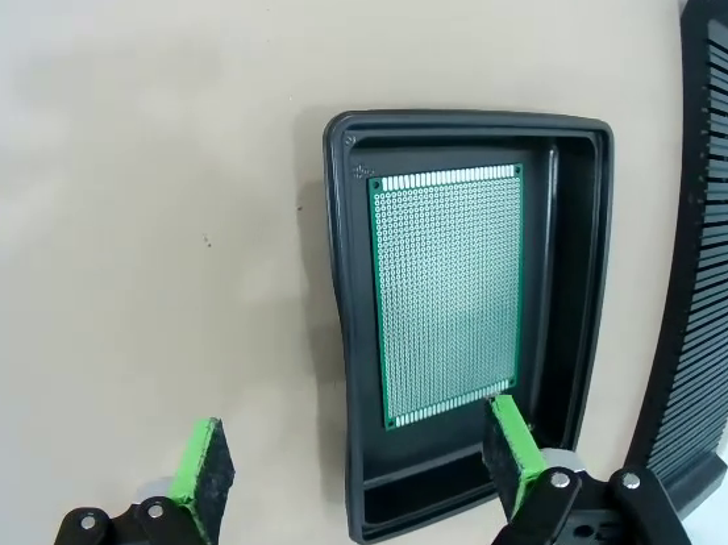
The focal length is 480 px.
Prompt: How long would a straight line from the spot at (465,37) to the spot at (590,208) be? Measure in millimeters. Answer in JSON.
Response: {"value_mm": 95}

Prompt: i need the depth for the spot at (590,208)
Measure in millimeters. Answer in JSON.
Response: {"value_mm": 200}

Prompt: Let me know the depth of the spot at (465,37). Measure in millimeters. Answer in JSON.
Response: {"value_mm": 182}

